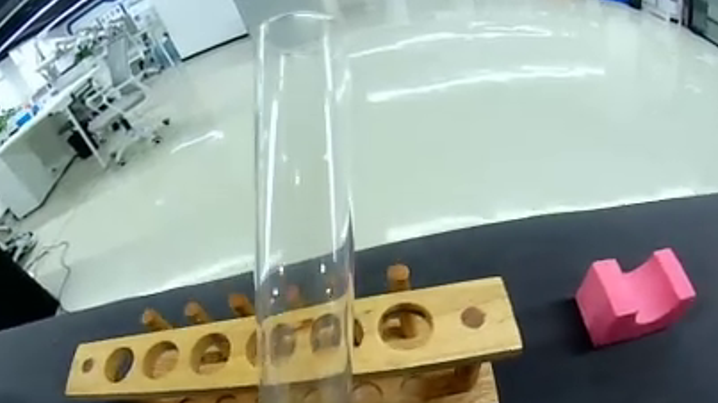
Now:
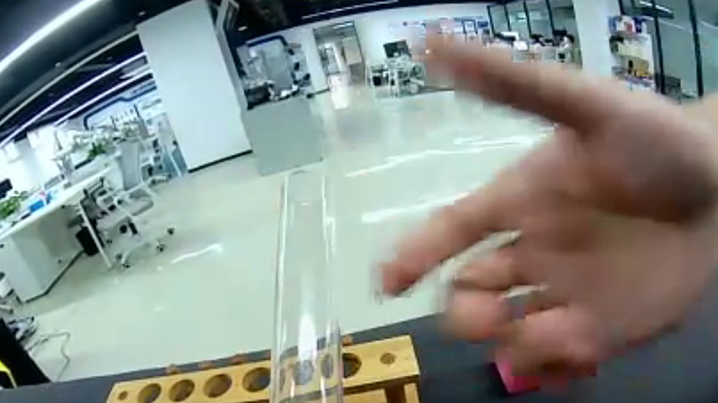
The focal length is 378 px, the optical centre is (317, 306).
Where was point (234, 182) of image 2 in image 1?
[231, 67]
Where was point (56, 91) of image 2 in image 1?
[33, 5]
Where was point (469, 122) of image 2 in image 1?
[482, 7]
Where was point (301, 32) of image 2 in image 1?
out of view
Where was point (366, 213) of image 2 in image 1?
[373, 92]
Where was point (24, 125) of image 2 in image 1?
[3, 46]
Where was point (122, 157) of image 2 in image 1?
[109, 55]
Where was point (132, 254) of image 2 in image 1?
[127, 150]
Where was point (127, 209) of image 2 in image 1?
[118, 106]
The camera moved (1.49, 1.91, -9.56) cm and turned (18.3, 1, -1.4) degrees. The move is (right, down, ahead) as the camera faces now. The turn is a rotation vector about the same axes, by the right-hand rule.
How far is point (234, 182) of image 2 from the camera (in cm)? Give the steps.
In image 1: (231, 67)
Lens distortion: too large to triangulate
Estimated depth ≈ 388.8 cm
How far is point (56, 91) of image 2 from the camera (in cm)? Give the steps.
In image 1: (33, 5)
Lens distortion: too large to triangulate
Estimated depth ≈ 436.8 cm
